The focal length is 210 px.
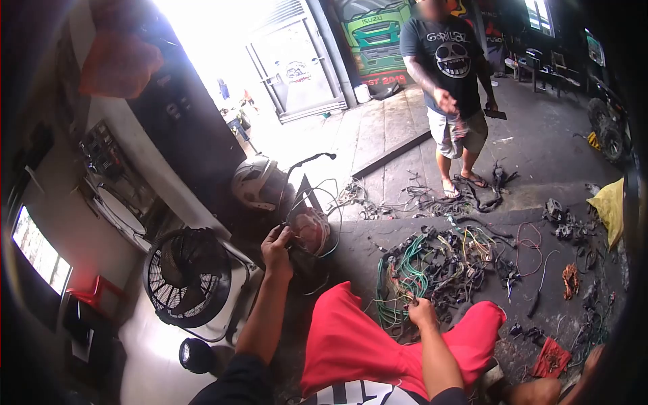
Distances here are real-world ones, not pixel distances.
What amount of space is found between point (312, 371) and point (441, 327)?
0.697 meters

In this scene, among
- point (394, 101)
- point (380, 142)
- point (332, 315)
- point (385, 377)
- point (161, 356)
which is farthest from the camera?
point (394, 101)

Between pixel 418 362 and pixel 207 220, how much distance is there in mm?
1066

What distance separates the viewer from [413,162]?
2.008 metres

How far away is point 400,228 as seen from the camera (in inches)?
47.50

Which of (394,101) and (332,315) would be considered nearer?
(332,315)

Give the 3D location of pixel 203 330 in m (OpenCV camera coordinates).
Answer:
(-0.742, 0.793, 0.962)

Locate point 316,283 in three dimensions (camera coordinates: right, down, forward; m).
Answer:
(-0.036, 0.466, 1.149)

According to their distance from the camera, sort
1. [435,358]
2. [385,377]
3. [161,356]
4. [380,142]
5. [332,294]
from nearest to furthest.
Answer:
[435,358] → [385,377] → [332,294] → [161,356] → [380,142]

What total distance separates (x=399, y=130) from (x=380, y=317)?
2.388m

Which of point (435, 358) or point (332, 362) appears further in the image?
point (332, 362)

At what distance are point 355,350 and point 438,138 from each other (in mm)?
1346

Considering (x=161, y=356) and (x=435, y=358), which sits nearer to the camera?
(x=435, y=358)

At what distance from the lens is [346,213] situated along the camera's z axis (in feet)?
6.580

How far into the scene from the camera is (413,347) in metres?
0.404

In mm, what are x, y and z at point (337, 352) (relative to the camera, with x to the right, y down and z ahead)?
(37, 359, 408)

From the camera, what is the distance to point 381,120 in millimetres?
2909

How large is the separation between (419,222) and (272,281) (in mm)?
1038

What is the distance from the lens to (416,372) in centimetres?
32.7

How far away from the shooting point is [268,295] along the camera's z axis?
1.230ft

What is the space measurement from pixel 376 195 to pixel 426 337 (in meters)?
1.630

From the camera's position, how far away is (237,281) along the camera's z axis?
45.20 inches

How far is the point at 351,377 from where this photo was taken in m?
0.359
